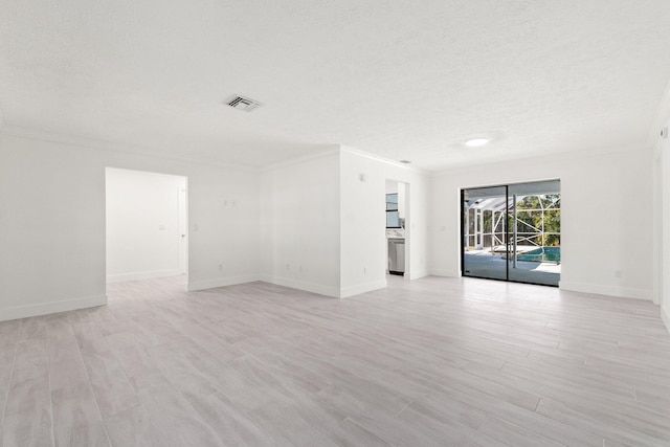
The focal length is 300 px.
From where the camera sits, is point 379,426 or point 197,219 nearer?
point 379,426

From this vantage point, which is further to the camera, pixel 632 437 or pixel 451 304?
pixel 451 304

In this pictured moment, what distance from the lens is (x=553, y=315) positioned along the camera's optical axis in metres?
3.87

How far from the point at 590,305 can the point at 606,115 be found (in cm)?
269

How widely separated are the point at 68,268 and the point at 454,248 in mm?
7143

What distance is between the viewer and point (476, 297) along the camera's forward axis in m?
4.84

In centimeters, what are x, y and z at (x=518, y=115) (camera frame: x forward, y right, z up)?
(351, 218, 128)

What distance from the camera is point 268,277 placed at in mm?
6422

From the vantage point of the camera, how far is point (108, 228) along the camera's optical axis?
6.50 meters

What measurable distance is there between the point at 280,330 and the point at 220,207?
139 inches

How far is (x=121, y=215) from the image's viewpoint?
6.69 meters

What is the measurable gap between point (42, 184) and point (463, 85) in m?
5.49

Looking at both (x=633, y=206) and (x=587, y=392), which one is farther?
(x=633, y=206)

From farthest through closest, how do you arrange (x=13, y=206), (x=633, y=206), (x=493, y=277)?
(x=493, y=277)
(x=633, y=206)
(x=13, y=206)

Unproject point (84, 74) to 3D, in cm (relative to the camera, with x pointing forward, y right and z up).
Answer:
(252, -214, 127)

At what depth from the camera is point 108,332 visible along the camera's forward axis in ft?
10.9

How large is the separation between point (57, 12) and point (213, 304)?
12.3 feet

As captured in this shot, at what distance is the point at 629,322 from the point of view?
140 inches

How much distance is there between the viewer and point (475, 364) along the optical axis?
8.17 ft

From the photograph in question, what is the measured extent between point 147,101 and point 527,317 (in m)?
5.10

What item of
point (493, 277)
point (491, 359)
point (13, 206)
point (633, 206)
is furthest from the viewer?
point (493, 277)

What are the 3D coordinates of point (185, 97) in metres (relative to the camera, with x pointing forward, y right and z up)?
(3.00, -1.51, 1.27)

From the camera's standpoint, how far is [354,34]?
79.9 inches
